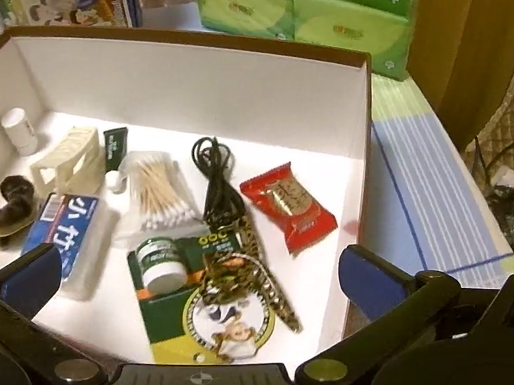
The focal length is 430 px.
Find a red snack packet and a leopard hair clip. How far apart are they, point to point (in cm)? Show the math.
Red snack packet: pixel (287, 205), depth ≈ 32.0 cm
Leopard hair clip: pixel (253, 264), depth ≈ 31.0 cm
Offset across the image ≈ 5.2 cm
Depth offset = 32.0 - 31.0 = 1.0 cm
Straight-line distance = sqrt(offset across the image^2 + depth offset^2) = sqrt(5.2^2 + 1.0^2) = 5.3 cm
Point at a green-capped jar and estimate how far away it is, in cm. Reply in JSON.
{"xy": [162, 259], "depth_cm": 29.9}
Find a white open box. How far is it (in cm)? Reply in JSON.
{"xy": [202, 83], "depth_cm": 36.7}
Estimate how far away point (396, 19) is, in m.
0.387
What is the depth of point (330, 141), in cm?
36.8
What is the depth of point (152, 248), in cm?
30.5
